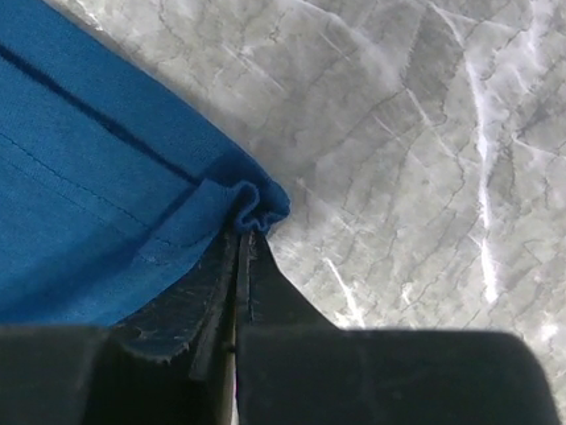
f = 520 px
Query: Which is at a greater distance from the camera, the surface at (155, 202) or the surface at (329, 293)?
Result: surface at (329, 293)
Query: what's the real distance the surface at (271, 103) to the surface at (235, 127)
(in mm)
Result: 11
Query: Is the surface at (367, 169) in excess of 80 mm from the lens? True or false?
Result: true
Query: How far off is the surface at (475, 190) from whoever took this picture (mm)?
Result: 151
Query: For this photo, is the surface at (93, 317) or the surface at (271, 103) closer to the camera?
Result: surface at (271, 103)
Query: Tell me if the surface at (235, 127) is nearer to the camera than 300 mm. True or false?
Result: true
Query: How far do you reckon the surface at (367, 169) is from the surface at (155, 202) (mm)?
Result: 60
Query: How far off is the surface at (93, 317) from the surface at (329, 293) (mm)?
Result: 74
